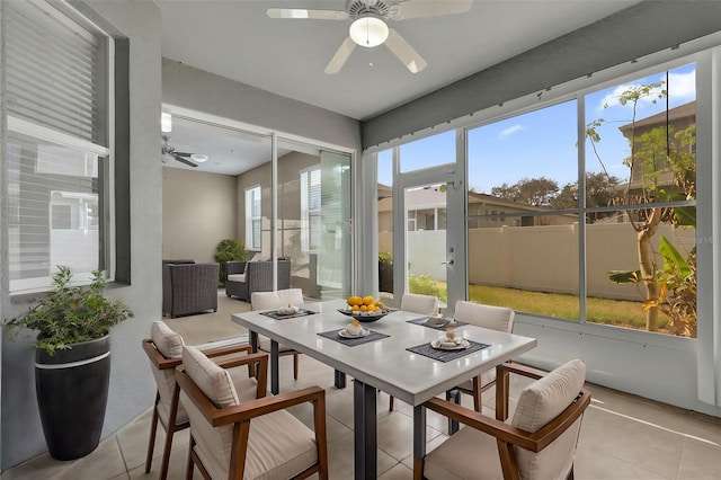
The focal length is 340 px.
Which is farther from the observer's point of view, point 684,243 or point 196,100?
point 196,100

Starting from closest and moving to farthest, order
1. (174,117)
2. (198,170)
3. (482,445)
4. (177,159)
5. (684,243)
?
(482,445) < (684,243) < (174,117) < (177,159) < (198,170)

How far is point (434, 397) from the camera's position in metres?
1.29

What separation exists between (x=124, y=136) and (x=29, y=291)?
1.18 m

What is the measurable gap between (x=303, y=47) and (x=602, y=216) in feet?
10.2

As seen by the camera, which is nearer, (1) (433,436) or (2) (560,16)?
(1) (433,436)

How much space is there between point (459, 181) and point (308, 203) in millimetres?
2187

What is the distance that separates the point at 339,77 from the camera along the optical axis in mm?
3781

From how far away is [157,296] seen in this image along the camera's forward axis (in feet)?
8.49

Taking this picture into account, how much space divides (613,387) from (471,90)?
313 centimetres

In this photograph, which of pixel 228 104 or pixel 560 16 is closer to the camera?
pixel 560 16

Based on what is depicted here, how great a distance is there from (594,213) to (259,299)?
3.00m

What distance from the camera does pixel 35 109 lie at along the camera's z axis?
2.05 m

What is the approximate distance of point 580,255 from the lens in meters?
3.08

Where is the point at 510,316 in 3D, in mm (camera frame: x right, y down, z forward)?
(959, 485, 2164)

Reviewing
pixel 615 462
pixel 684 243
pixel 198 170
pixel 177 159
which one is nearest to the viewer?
pixel 615 462

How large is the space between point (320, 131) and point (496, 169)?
235cm

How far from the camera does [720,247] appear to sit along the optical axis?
2.31 m

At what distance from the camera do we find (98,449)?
80.4 inches

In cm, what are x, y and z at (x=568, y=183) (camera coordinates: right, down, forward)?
(197, -54, 321)

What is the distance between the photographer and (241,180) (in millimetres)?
8602

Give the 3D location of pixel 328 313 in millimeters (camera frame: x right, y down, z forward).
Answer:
(-237, 544, 2502)

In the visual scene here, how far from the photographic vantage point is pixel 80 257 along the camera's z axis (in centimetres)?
230
